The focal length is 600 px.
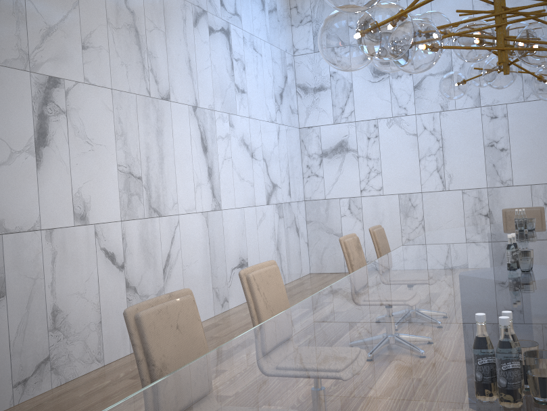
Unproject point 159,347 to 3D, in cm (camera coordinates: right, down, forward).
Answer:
(-45, 56, 240)

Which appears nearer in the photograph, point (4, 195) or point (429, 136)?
point (4, 195)

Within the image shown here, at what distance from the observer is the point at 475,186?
917 cm

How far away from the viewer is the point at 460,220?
929 centimetres

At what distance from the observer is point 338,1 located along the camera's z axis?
2244 millimetres

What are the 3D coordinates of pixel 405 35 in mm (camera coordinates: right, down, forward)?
(623, -801, 2788)

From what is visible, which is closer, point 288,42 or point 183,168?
point 183,168

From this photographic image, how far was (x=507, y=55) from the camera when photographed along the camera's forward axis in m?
4.33

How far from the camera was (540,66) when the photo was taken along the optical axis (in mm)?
3708

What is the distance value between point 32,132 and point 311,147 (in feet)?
19.7

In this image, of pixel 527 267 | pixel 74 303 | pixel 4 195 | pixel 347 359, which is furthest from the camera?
pixel 74 303

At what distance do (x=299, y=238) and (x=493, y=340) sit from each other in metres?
7.94

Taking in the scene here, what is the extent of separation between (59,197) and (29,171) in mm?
365

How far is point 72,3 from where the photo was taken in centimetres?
526

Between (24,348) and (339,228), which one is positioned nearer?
(24,348)

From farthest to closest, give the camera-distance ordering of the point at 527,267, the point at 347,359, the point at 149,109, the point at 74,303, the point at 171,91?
the point at 171,91 → the point at 149,109 → the point at 74,303 → the point at 527,267 → the point at 347,359

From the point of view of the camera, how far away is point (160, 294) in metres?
6.23

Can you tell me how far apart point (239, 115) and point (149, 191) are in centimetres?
243

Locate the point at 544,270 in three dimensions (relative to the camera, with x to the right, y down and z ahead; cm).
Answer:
(157, 37, 343)

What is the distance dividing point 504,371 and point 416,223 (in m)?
8.32

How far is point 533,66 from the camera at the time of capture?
3.72m

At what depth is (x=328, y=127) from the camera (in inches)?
396

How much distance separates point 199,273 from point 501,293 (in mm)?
4549
